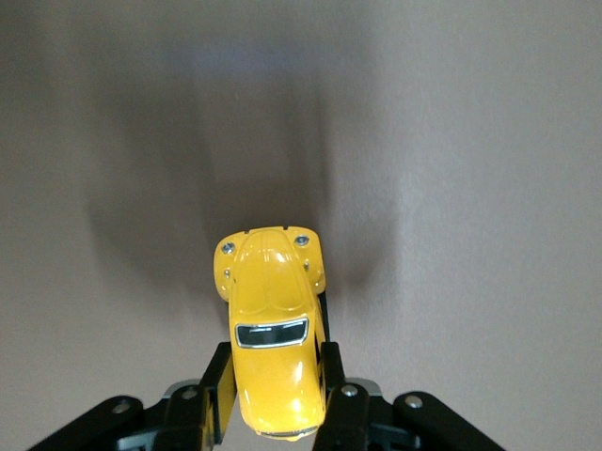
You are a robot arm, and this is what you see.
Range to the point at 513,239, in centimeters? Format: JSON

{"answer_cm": 16.0}

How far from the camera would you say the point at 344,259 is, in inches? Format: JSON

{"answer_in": 6.6}

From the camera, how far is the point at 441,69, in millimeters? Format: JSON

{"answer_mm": 145}

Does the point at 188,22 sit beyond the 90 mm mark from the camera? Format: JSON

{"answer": true}

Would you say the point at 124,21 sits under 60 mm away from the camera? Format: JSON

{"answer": false}

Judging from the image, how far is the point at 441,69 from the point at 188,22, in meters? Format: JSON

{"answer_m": 0.103}

